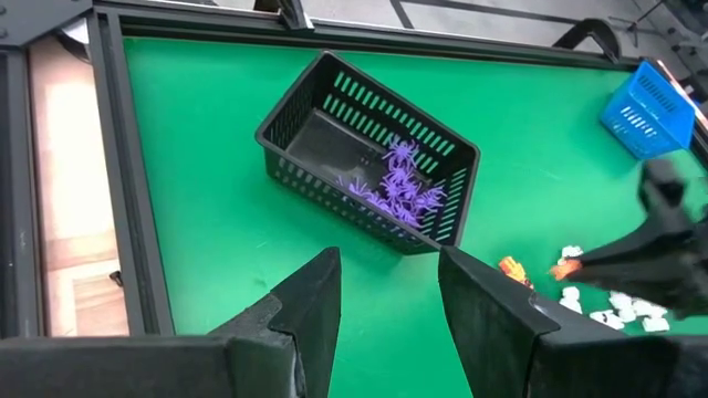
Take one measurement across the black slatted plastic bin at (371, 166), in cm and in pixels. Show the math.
Physical size ≈ 10.7 cm
Edge pixels: (340, 215), (411, 103)
Apparent size = √((411 − 340)² + (215 − 103)²) = 133 px
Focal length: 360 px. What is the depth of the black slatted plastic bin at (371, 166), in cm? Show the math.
Distance = focal length × physical size ÷ apparent size = 360 × 10.7 ÷ 133 = 29.0 cm
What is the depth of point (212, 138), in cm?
26.1
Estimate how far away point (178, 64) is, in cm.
27.7
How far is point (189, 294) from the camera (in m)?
0.21
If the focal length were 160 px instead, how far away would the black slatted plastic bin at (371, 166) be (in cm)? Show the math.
Distance = focal length × physical size ÷ apparent size = 160 × 10.7 ÷ 133 = 12.9 cm
